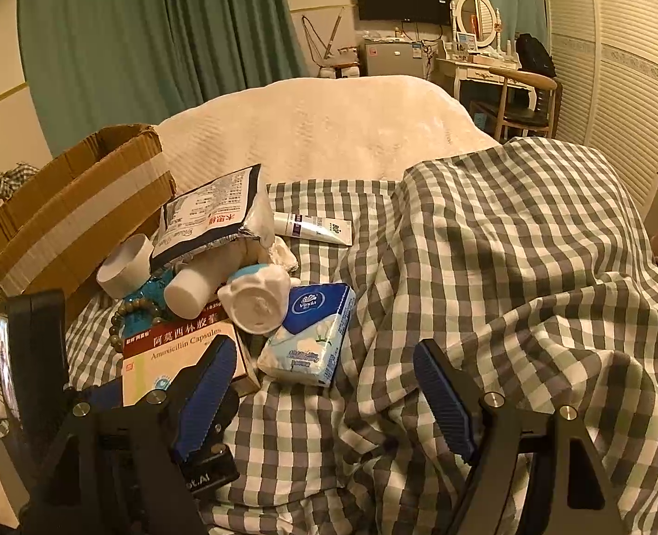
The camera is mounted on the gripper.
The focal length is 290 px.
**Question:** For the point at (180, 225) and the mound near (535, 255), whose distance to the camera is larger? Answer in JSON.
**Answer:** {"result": "point at (180, 225)"}

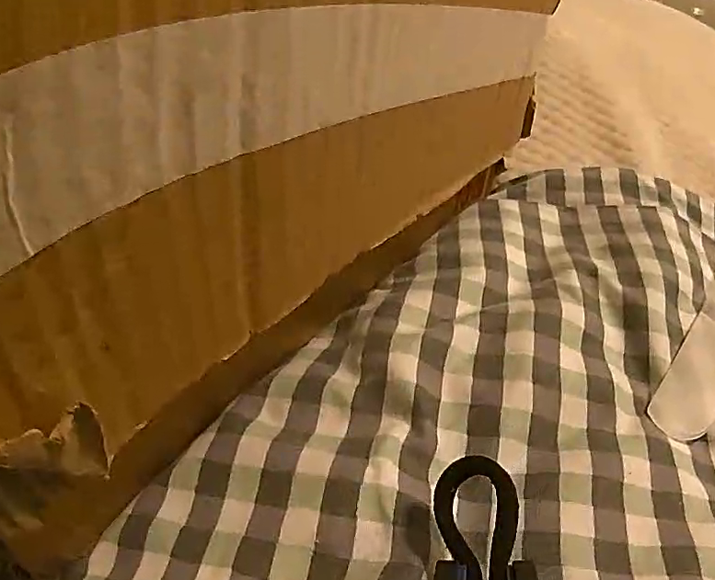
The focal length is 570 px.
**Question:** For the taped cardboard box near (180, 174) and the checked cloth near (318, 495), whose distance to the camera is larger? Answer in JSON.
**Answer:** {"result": "checked cloth"}

